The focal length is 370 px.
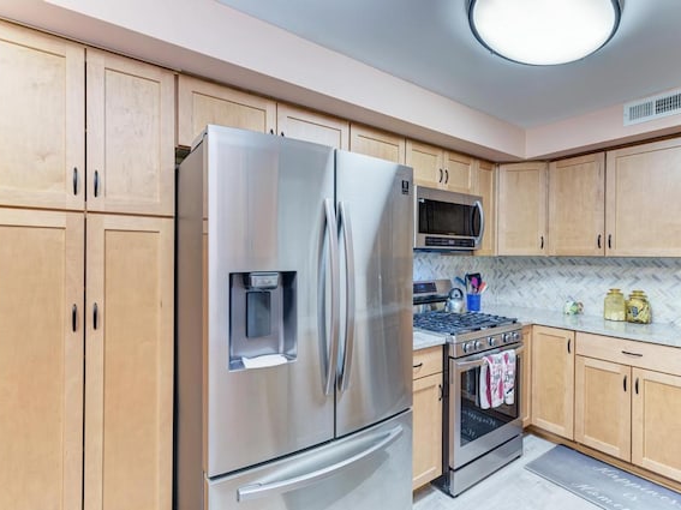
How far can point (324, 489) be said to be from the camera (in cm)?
145

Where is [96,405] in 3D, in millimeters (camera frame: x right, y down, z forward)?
(-918, 565, 1391)

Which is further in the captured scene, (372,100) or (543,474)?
(543,474)

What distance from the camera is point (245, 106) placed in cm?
179

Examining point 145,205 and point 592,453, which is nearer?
point 145,205

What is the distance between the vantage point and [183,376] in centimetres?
150

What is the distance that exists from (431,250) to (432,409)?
1089 mm

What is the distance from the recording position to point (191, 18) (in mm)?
1456

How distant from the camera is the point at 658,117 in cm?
235

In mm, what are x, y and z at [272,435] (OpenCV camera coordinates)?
(-243, 637, 1317)

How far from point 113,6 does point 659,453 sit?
3585mm

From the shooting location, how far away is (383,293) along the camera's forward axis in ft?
5.46

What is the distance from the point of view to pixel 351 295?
1.50m

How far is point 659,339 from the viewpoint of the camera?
2.33 meters

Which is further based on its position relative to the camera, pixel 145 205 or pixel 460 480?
pixel 460 480

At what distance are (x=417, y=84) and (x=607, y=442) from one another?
2656mm

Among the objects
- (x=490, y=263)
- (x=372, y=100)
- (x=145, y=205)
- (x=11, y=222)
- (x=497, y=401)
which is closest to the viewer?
(x=11, y=222)

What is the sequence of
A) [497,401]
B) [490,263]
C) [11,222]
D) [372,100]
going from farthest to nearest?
1. [490,263]
2. [497,401]
3. [372,100]
4. [11,222]

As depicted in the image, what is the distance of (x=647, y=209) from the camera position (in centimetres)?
260

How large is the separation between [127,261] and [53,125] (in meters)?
0.55

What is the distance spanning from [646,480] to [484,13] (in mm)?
2906

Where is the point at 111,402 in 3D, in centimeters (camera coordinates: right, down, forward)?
(-88, 57, 142)

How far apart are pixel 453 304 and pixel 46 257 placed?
8.86ft
